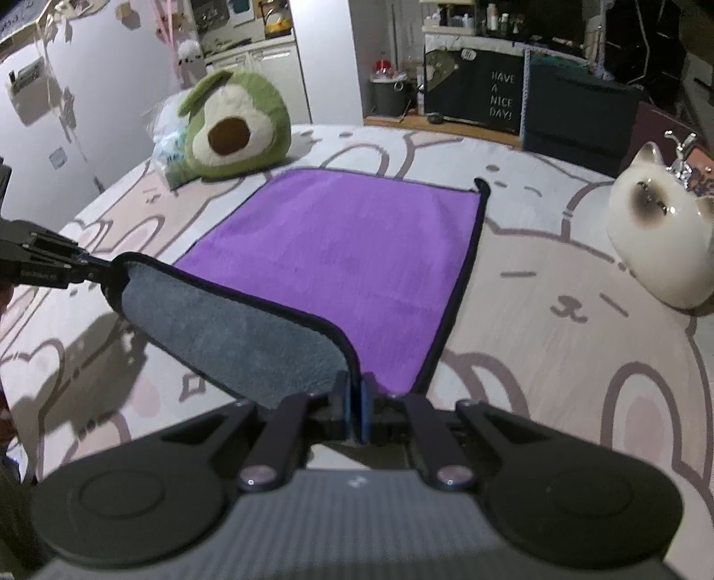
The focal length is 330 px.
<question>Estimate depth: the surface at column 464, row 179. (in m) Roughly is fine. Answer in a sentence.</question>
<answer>The surface at column 464, row 179 has a depth from the camera of 0.39 m.</answer>
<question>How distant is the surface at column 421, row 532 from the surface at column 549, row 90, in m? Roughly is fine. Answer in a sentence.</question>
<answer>The distance from the surface at column 549, row 90 to the surface at column 421, row 532 is 1.13 m.</answer>
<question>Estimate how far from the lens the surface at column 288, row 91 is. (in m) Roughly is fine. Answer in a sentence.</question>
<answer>In this image, the depth of the surface at column 288, row 91 is roughly 2.08 m.</answer>
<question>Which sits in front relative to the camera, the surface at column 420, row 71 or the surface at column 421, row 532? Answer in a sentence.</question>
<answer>Of the surface at column 420, row 71 and the surface at column 421, row 532, the camera is closer to the surface at column 421, row 532.</answer>
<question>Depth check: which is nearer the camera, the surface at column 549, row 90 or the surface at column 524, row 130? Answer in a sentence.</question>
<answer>Measured from the camera, the closer of the surface at column 549, row 90 and the surface at column 524, row 130 is the surface at column 549, row 90.</answer>
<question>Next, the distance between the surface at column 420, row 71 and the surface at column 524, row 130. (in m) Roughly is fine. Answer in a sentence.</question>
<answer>Going straight from the surface at column 420, row 71 to the surface at column 524, row 130 covers 1.36 m.</answer>
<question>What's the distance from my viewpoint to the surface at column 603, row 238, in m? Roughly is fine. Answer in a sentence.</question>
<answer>The camera depth at the surface at column 603, row 238 is 0.30 m.</answer>
